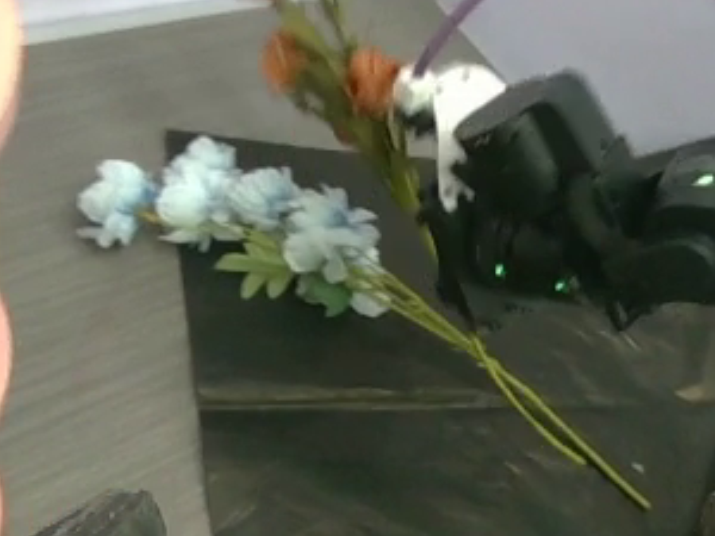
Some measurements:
(1) Want the pale blue bloom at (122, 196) farther from the image centre? Push it from which side, left or right?
Solution: Right.
(2) Cutting the print down the middle and keeping only the right piece, would you still have most of the pale blue bloom?
Solution: No.
